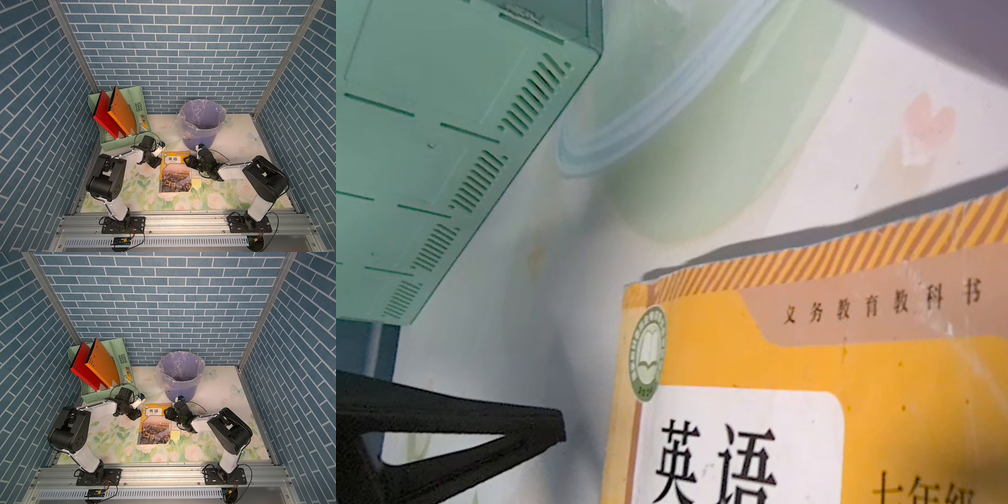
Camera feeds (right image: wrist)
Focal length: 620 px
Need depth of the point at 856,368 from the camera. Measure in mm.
131
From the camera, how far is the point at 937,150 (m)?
0.134
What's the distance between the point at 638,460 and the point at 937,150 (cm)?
13.4
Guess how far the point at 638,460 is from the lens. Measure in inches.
8.4
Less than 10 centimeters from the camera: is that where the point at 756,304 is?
No.
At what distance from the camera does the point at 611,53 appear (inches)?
12.6
